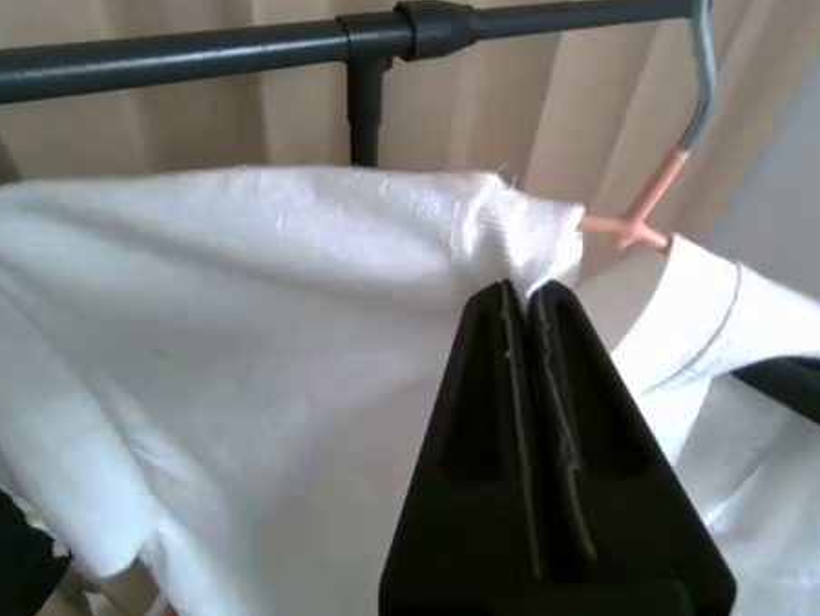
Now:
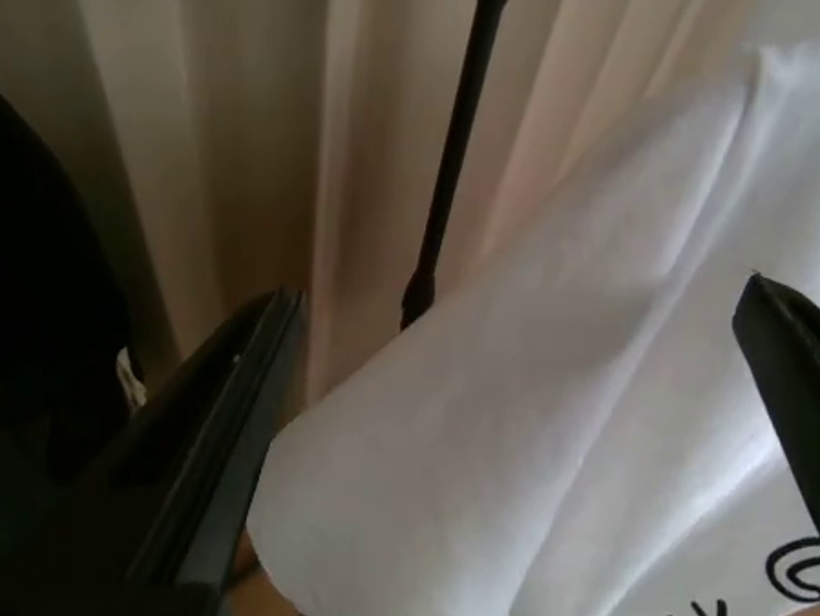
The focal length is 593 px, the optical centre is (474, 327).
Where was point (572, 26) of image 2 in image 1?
[557, 105]
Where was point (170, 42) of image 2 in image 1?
[104, 145]
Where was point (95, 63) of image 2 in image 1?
[29, 167]
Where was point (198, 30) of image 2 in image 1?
[131, 132]
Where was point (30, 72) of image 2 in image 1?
out of view
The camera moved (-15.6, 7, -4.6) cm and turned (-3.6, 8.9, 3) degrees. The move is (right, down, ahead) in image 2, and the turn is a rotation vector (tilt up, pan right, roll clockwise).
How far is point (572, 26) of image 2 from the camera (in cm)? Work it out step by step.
Match in image 1: (557, 105)
Lens distortion: small
Corrected for the turn = (557, 105) rotated by (3.6, -8.9, -3) degrees = (452, 62)
Disparity in x = 452 - 572 = -120 px
Pixels from centre = 452 - 474 = -22 px
Depth = (focal length * move right - pixels from centre * move ahead) / disparity = (593 * (-15.6) - (-22) * (-4.6)) / (-120) = (-9250.8 - 101.2) / (-120) = -9352 / (-120) = 77.9 cm
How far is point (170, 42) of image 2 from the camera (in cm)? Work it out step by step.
Match in image 1: (104, 145)
Lens distortion: small
Corrected for the turn = (104, 145) rotated by (3.6, -8.9, -3) degrees = (-62, 103)
Disparity in x = -62 - 170 = -232 px
Pixels from centre = -62 - 474 = -536 px
Depth = (focal length * move right - pixels from centre * move ahead) / disparity = (593 * (-15.6) - (-536) * (-4.6)) / (-232) = (-9250.8 - 2465.6) / (-232) = -11716.4 / (-232) = 50.5 cm
